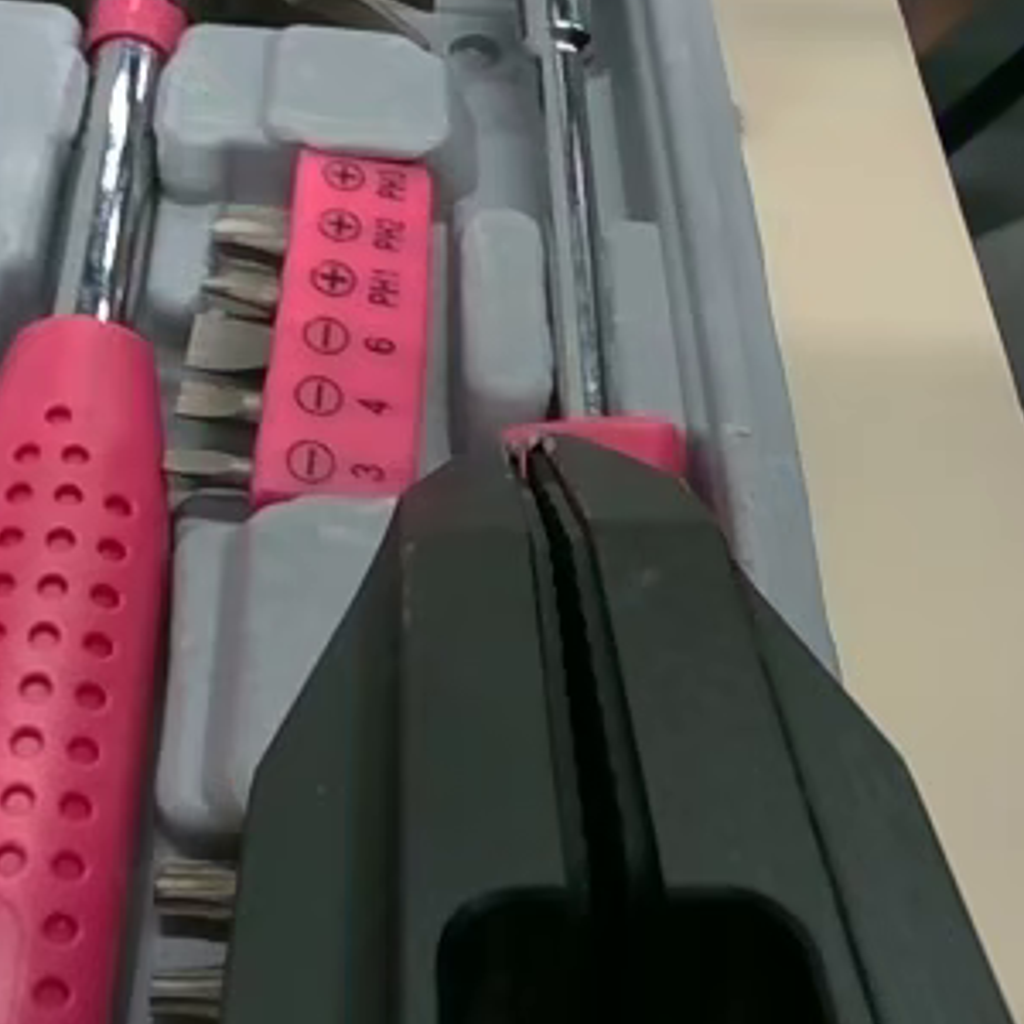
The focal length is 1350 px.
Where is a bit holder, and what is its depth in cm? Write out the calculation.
Pixel: (343, 319)
Edge pixels: (273, 327), (426, 343)
Apparent size = √((426 - 273)² + (343 - 327)²) = 154 px
Physical size ≈ 1.5 cm
Distance = focal length × physical size / apparent size = 1350 × 1.5 / 154 = 13.1 cm
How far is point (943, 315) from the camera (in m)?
0.159
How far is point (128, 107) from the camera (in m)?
0.153
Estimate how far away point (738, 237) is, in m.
0.148
